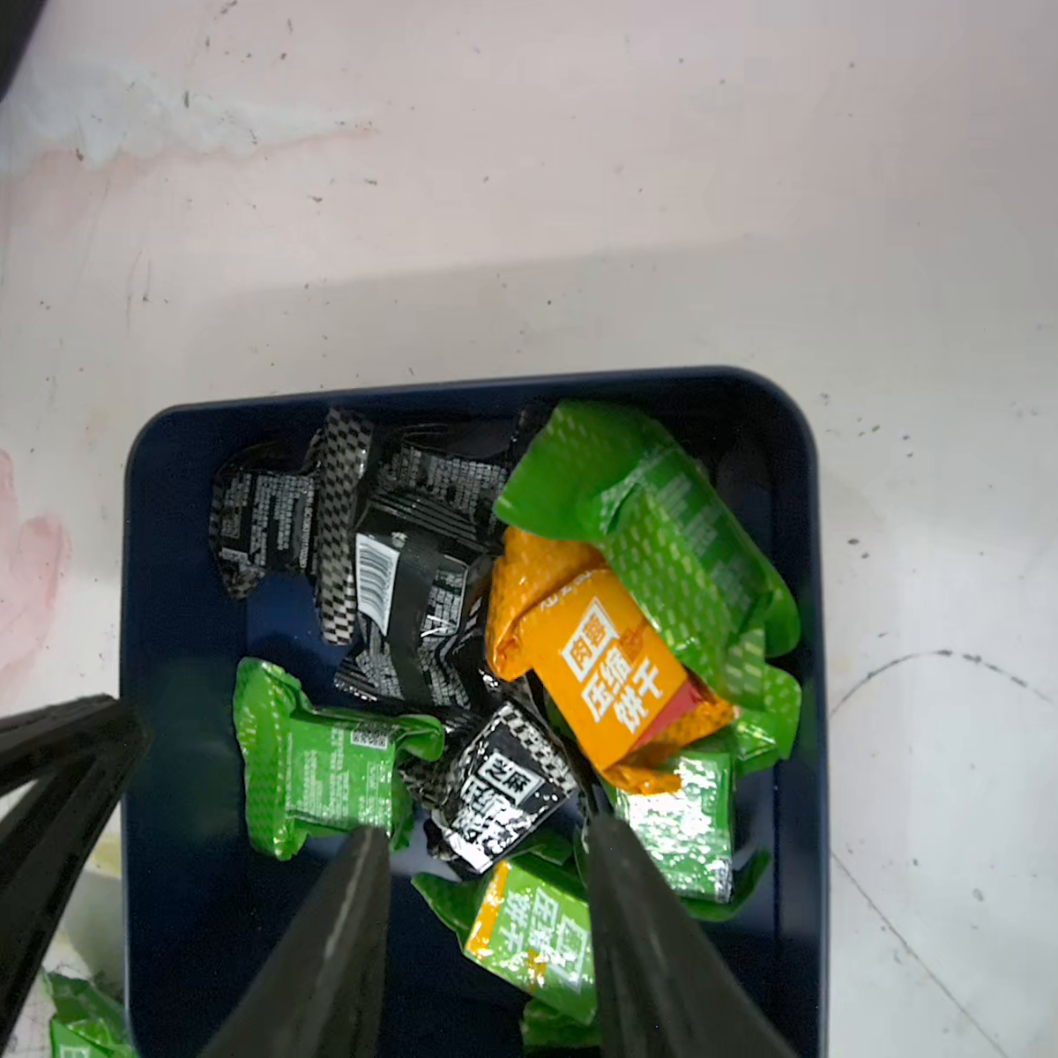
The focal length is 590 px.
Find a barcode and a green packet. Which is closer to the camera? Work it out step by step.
Barcode: at (376, 556), depth ≈ 16.9 cm
Green packet: at (323, 784), depth ≈ 19.7 cm
Comparison: 16.9 < 19.7
Closer to the camera: barcode
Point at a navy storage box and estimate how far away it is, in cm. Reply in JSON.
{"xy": [211, 897], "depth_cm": 20.7}
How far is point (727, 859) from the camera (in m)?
0.160
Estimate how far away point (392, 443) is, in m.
0.183
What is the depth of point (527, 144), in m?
0.203
